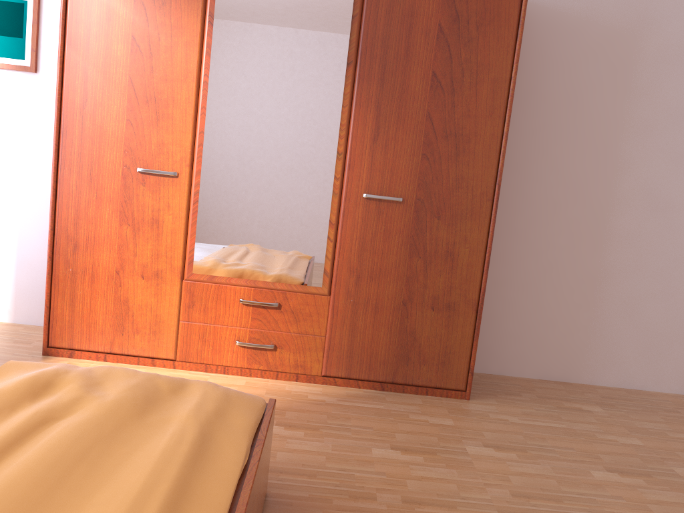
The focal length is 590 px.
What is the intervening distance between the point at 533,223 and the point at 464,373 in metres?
0.94

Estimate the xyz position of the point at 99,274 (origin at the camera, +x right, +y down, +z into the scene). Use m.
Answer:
(-1.11, 0.08, 2.72)

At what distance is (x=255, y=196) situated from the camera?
2677mm

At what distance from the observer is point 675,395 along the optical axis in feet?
10.8

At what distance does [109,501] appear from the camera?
3.54 ft

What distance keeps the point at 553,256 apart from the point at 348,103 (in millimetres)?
1422

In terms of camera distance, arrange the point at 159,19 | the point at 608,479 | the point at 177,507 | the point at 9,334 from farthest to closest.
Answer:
the point at 9,334
the point at 159,19
the point at 608,479
the point at 177,507

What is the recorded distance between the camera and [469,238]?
2.72m

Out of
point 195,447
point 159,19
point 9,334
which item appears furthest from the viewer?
point 9,334

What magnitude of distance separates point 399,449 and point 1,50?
2.76 meters

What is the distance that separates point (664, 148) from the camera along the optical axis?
10.3 feet

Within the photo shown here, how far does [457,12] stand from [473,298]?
1.28 meters

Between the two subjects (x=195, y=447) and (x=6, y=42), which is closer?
(x=195, y=447)

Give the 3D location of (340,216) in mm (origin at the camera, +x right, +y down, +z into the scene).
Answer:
(-8, -184, 2703)

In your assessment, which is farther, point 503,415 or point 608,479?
point 503,415

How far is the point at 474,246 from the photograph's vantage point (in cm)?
272

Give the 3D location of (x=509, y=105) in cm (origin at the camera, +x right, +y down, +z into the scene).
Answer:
(75, -67, 264)

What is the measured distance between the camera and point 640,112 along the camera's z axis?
3109mm

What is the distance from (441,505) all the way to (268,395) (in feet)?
3.24

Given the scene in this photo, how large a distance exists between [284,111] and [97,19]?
35.4 inches

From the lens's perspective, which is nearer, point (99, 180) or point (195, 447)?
point (195, 447)

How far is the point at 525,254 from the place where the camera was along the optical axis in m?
3.19

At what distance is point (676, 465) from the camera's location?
234 centimetres
